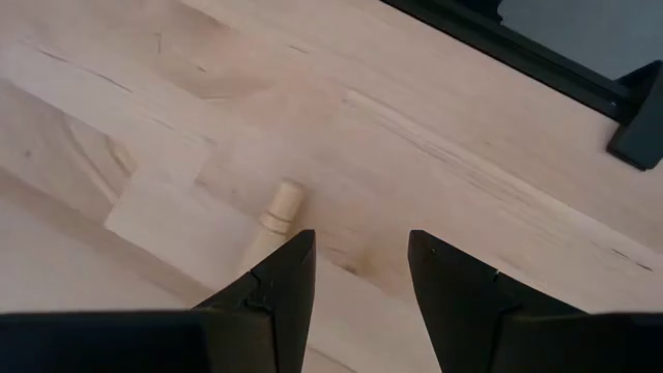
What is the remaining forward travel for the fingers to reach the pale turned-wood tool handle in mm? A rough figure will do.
The pale turned-wood tool handle is 62 mm ahead.
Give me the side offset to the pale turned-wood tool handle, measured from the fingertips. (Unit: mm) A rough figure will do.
Looks like 40 mm to the left.
